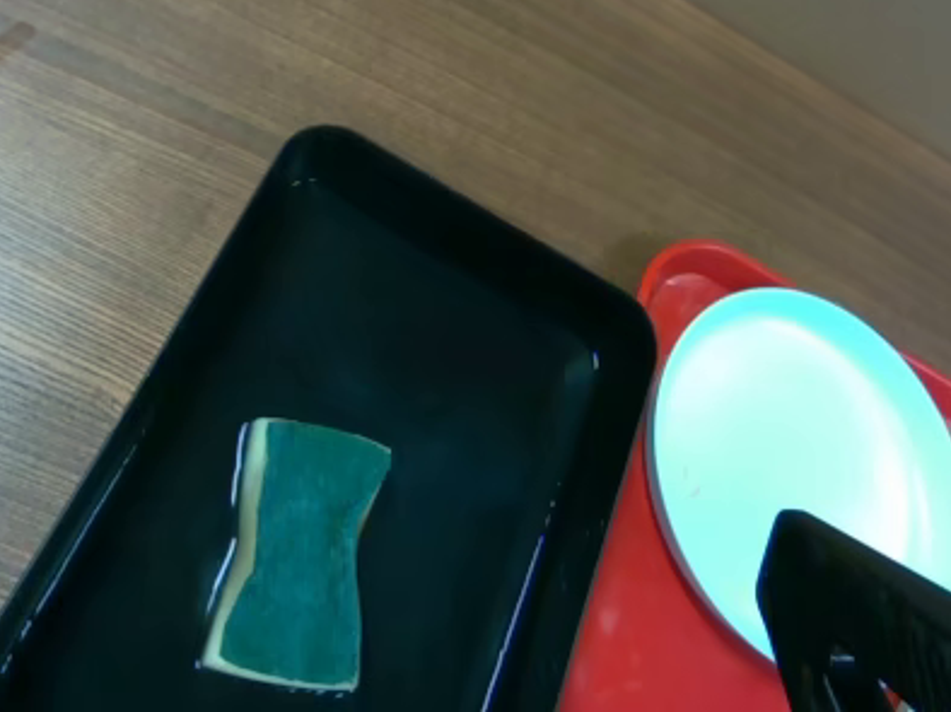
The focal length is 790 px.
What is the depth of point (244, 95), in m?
0.37
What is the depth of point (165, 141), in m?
0.35
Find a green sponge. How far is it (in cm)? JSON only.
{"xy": [283, 640], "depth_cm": 26.9}
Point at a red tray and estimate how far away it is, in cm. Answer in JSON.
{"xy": [657, 660], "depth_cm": 33.7}
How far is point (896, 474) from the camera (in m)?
0.40
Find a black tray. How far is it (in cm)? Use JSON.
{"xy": [389, 322], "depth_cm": 35.1}
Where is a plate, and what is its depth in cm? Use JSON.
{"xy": [797, 425], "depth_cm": 39.9}
